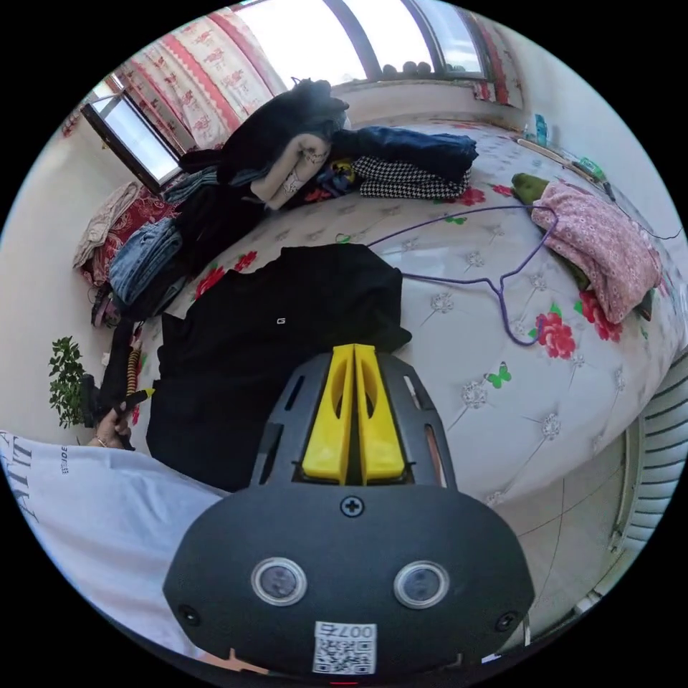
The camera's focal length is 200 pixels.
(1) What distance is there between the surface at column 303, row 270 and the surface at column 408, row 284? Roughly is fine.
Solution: approximately 0.20 m
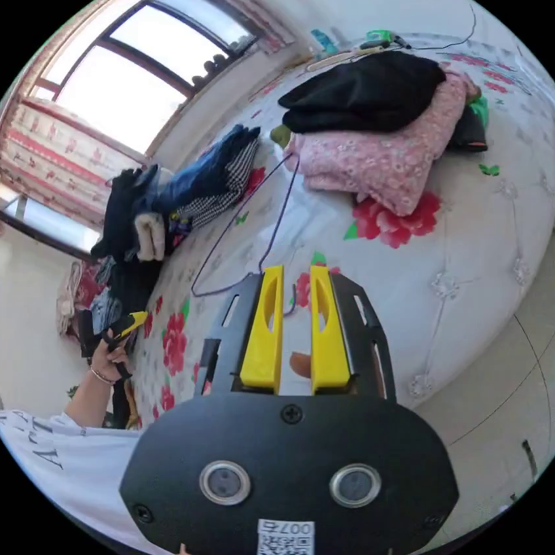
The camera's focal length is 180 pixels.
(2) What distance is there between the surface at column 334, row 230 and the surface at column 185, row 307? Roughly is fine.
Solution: approximately 0.48 m
